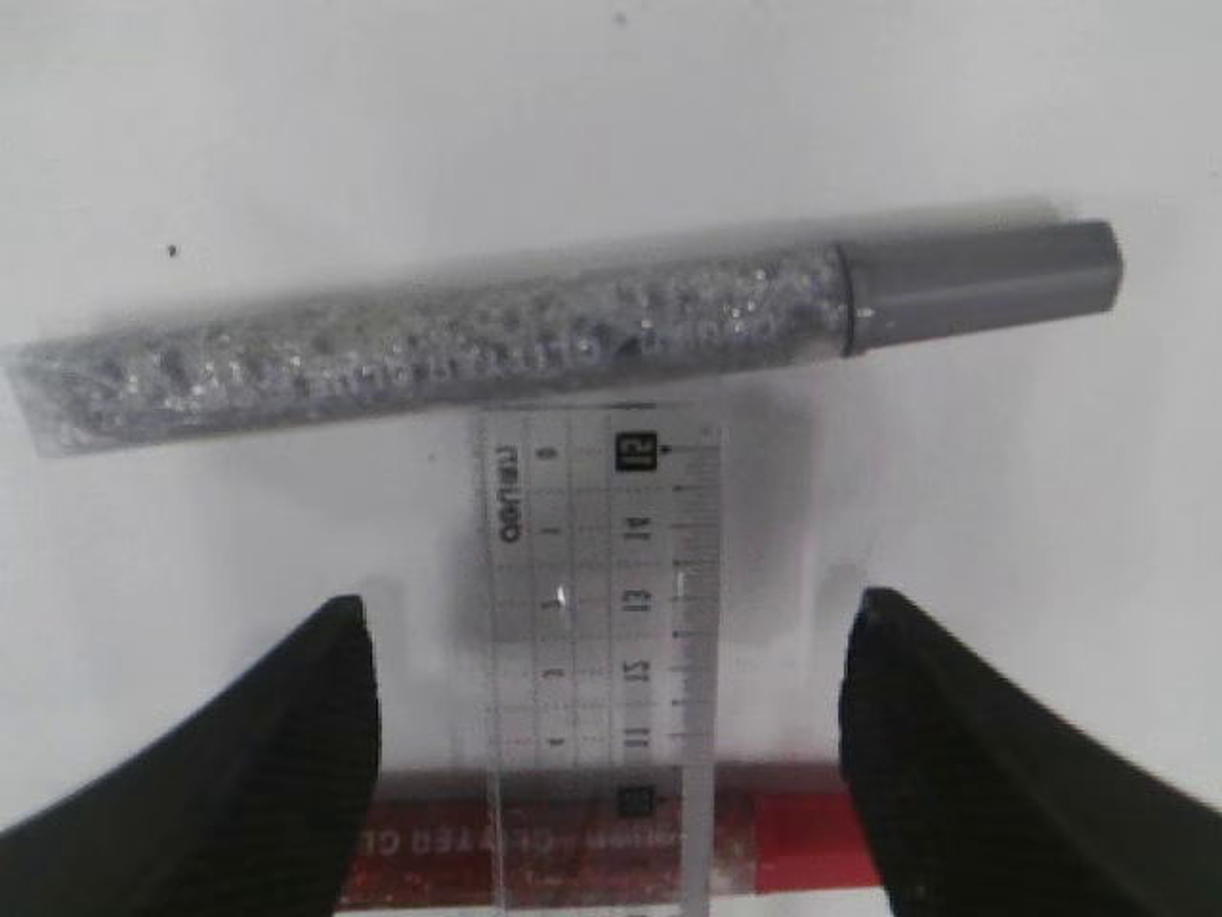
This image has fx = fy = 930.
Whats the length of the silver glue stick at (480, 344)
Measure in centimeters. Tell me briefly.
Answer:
Looks like 12.9 cm.
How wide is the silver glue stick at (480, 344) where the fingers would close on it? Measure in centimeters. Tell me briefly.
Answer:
Looks like 1.3 cm.
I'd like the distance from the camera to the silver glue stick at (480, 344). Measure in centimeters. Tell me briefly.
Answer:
That's 10.7 cm.
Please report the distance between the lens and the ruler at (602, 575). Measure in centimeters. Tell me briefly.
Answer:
That's 11.6 cm.
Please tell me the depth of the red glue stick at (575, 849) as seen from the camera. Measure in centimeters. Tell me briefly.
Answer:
About 13.2 cm.
